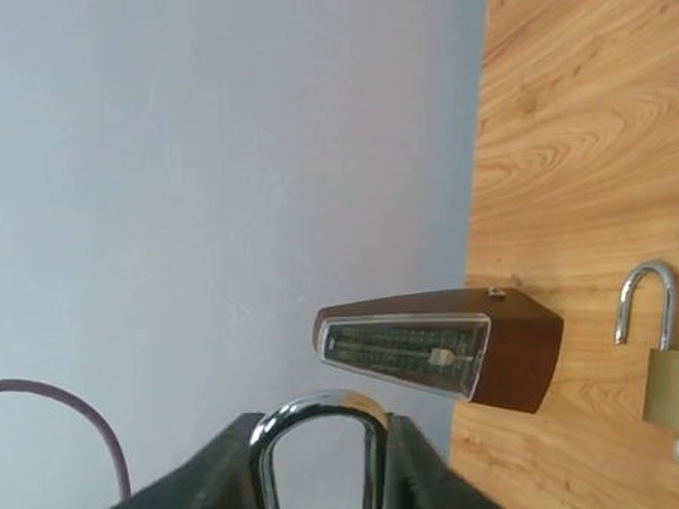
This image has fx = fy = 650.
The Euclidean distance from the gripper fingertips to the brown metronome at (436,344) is forty-one centimetres.
